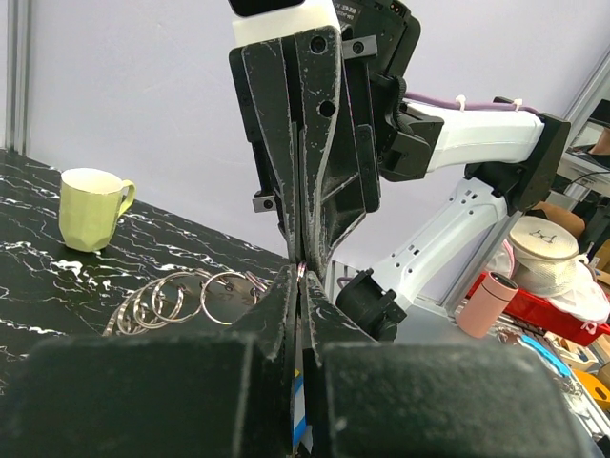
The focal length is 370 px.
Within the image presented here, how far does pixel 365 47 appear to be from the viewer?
0.195 meters

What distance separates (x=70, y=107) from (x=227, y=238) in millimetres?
426

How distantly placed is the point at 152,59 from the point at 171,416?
81.4 cm

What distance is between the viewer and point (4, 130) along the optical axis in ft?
2.544

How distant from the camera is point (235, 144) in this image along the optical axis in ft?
2.495

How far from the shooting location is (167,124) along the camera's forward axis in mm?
758

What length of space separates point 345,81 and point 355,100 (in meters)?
0.018

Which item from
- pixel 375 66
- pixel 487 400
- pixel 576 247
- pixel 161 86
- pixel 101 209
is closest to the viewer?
pixel 487 400

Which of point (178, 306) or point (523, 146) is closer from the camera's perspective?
point (523, 146)

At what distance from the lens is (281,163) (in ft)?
0.567

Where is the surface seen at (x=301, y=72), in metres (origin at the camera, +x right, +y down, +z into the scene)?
(-0.002, -0.079, 0.182)

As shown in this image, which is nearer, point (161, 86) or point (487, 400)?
point (487, 400)

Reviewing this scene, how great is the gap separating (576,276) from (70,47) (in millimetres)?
1246

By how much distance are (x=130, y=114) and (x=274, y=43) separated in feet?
2.245

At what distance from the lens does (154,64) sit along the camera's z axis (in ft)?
2.341

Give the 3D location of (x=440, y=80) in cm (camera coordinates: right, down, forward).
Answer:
(24.7, -27.8, 67.7)

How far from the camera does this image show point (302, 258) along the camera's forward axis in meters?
0.151

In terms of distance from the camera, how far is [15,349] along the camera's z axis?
401mm

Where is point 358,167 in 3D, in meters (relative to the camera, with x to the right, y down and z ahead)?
(0.029, -0.036, 0.208)

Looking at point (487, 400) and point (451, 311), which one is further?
point (451, 311)

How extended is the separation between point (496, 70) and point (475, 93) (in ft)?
0.166

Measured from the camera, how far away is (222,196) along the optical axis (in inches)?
31.84

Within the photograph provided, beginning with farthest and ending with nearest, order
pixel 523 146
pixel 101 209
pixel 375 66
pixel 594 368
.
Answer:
pixel 594 368
pixel 101 209
pixel 523 146
pixel 375 66
